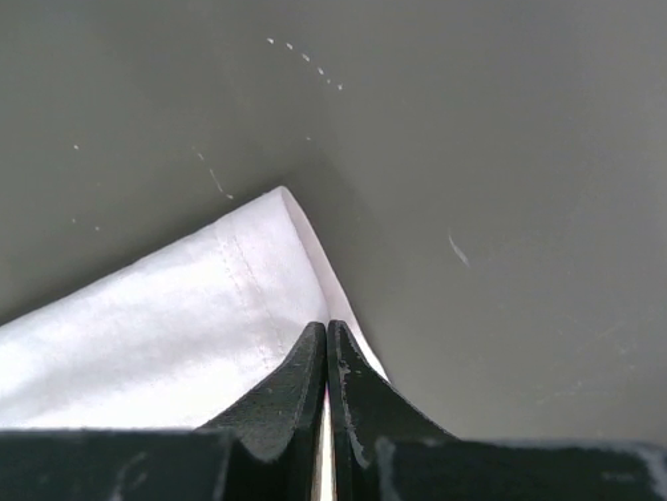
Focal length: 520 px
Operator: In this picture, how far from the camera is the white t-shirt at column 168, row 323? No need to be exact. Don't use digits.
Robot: One hundred eighty-five millimetres.
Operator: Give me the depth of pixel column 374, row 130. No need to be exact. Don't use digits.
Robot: One hundred sixty-seven millimetres.
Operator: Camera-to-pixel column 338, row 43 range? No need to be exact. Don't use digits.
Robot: One hundred sixty-two millimetres.
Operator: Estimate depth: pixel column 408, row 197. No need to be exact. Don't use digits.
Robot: One hundred seventy-one millimetres.
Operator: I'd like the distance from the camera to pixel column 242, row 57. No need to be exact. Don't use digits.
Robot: One hundred sixty-six millimetres.
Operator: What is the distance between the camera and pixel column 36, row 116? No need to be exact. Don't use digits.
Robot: One hundred seventy-six millimetres.
